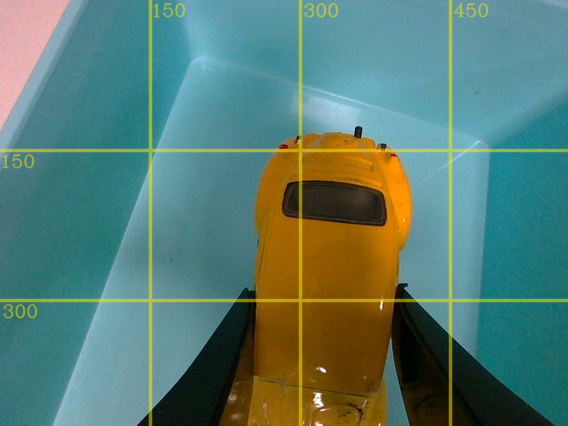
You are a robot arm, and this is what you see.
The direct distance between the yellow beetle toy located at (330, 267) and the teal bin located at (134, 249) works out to 0.144 m.
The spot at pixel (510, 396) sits 0.063 m from the camera.
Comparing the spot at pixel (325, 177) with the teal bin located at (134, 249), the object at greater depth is the teal bin located at (134, 249).
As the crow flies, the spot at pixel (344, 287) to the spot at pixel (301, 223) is 0.018 m.
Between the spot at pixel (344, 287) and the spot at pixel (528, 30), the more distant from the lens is the spot at pixel (528, 30).
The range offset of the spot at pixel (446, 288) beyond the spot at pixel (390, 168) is 0.111 m.
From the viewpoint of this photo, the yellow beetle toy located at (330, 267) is 0.083 m away.
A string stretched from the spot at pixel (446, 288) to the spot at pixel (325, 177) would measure 0.157 m.
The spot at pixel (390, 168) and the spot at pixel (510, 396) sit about 0.060 m from each other.
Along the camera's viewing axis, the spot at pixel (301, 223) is 0.087 m out.
